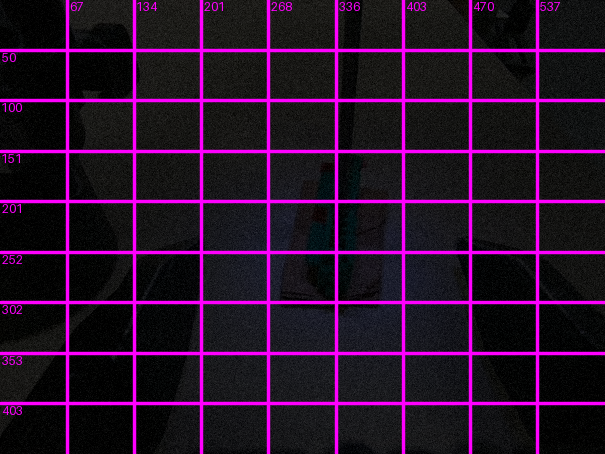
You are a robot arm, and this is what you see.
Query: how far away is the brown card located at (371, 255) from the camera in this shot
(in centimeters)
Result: 10.6
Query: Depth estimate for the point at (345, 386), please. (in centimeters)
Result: 8.5
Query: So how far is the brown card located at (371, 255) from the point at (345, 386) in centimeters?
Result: 3.7
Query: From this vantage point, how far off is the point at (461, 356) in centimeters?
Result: 9.0
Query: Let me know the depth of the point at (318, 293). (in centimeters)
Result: 9.7
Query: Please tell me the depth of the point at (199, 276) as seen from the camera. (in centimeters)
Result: 10.2
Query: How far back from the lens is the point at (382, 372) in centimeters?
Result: 8.7
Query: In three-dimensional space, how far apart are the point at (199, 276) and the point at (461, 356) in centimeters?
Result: 7.0
